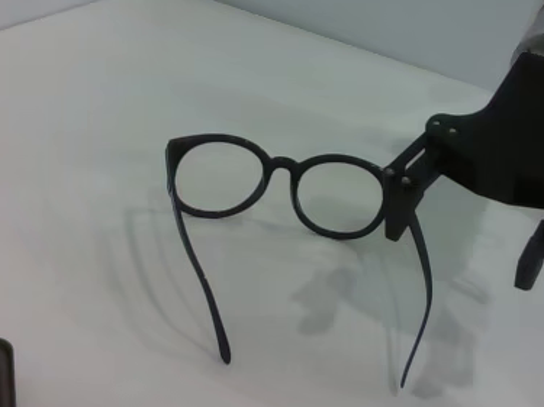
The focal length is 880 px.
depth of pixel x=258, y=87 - 76.9 cm
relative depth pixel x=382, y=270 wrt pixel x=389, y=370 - 8.7 cm
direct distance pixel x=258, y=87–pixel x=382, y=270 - 28.3 cm
